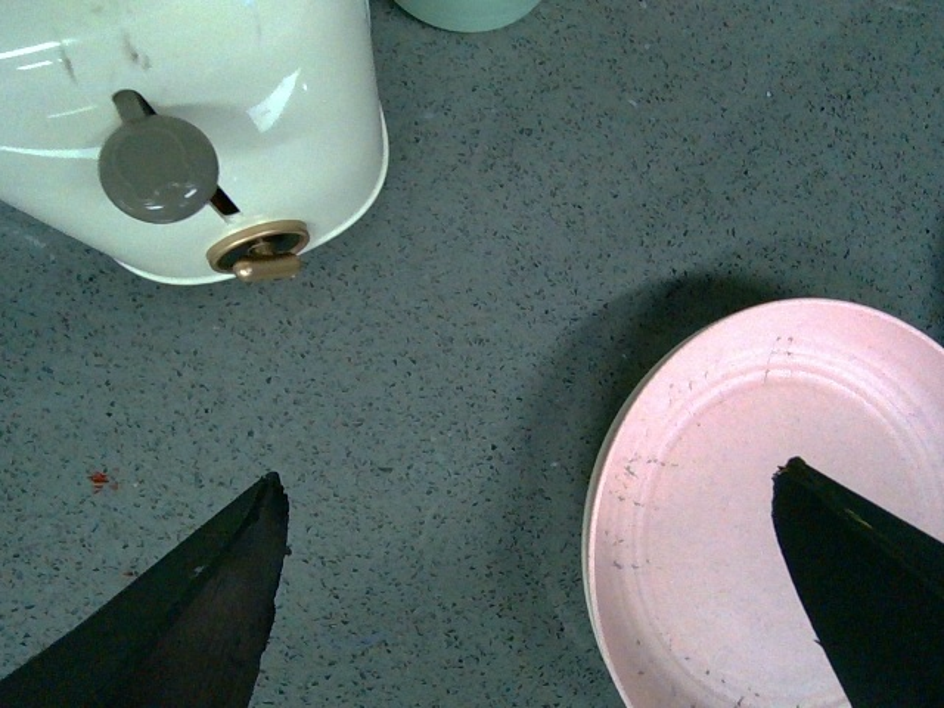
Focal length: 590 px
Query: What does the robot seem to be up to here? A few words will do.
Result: Possibly reaching for a dish
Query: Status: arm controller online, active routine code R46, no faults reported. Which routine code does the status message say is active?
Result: The active routine code is R46.
Query: Is it an upward or downward move in the gripper's image to point at the pink plate seen at (693, 547)?
Result: Looks like down.
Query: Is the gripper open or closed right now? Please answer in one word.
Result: Open
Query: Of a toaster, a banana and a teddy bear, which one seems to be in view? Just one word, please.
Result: Toaster
